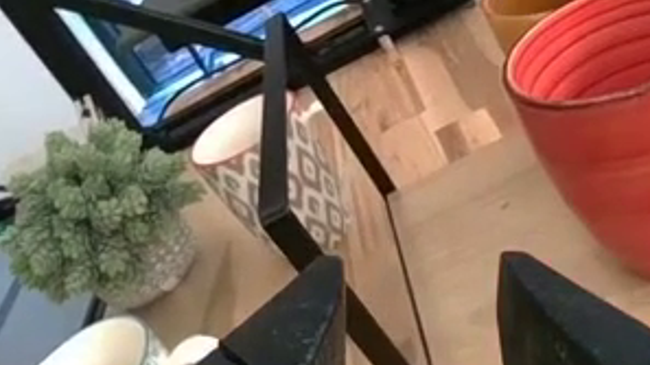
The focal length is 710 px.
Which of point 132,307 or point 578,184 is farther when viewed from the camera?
point 132,307

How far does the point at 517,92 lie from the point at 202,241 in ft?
1.345

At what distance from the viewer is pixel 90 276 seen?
509 mm

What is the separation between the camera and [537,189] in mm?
384

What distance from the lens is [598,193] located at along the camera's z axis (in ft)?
0.865

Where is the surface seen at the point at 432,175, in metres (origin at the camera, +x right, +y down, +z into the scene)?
(0.068, -0.004, 0.445)

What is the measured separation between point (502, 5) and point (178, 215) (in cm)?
31.0

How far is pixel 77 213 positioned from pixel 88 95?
321 millimetres

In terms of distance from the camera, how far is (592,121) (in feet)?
0.790

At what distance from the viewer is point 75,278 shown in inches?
19.81

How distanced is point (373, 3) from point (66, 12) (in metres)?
0.336

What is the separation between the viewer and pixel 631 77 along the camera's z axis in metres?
0.301

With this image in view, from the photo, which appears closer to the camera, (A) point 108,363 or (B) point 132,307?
(A) point 108,363

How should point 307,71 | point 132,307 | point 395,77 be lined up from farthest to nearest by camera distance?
point 395,77 → point 132,307 → point 307,71

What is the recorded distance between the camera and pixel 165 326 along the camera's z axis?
54.9 cm

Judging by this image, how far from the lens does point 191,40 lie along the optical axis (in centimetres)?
77.8

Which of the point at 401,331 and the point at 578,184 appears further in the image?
the point at 401,331

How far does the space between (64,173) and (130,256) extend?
78 millimetres

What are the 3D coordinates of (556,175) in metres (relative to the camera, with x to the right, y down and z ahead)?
(0.092, -0.003, 0.280)

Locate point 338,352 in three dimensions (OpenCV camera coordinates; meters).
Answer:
(0.002, 0.021, 0.088)

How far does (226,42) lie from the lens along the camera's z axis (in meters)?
0.774

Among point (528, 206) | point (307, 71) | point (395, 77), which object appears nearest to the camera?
point (528, 206)

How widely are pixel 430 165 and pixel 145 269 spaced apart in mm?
229
